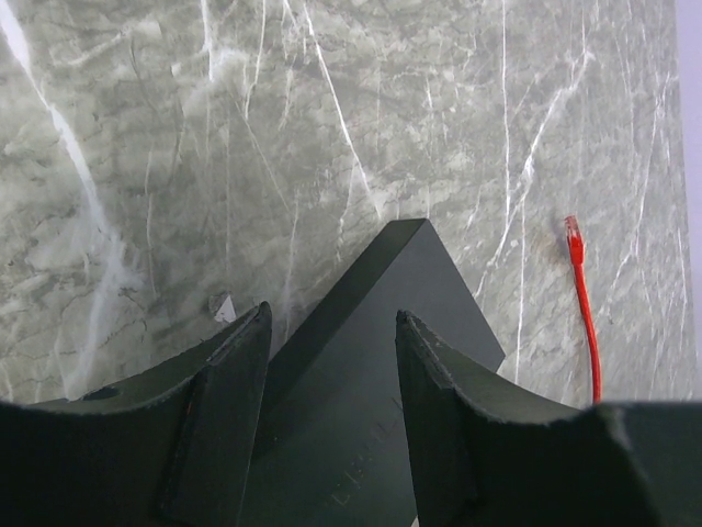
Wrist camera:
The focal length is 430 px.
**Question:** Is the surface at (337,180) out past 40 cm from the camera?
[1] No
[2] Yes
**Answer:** 1

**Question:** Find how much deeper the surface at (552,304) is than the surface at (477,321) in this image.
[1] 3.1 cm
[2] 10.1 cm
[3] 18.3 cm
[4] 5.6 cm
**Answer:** 2

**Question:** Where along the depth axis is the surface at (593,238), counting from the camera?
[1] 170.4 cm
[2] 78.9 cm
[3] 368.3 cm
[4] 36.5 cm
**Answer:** 4

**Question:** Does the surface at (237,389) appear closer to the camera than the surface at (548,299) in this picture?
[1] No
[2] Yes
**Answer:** 2

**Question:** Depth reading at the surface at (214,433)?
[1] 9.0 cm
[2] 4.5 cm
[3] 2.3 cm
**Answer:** 1

